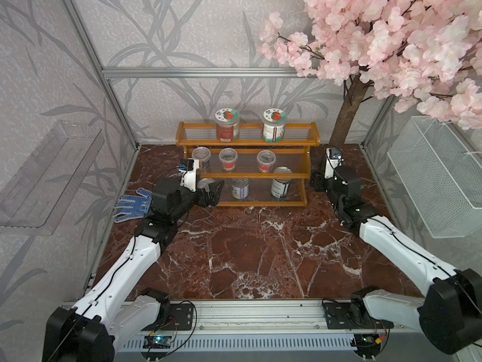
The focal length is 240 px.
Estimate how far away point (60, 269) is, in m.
0.772
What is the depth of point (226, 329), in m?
0.740
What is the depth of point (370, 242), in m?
0.560
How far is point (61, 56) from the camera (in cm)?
77.9
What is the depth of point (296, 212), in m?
0.992
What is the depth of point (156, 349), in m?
0.712
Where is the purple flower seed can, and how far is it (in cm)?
(240, 188), 95.7 cm
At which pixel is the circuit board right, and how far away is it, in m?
(367, 343), 0.741 m
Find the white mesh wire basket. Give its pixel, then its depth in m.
(452, 189), 0.630 m
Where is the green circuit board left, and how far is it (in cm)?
(152, 341), 71.1 cm
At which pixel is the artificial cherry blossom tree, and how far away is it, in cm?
(464, 41), 59.9 cm
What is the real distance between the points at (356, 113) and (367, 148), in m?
0.462
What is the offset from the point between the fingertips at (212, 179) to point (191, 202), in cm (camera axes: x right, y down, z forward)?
-4.5, 5.8, -10.2
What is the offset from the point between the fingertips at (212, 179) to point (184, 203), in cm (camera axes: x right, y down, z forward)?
-6.2, 5.7, -12.0
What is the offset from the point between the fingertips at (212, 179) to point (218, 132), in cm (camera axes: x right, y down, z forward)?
1.6, -15.5, 3.2
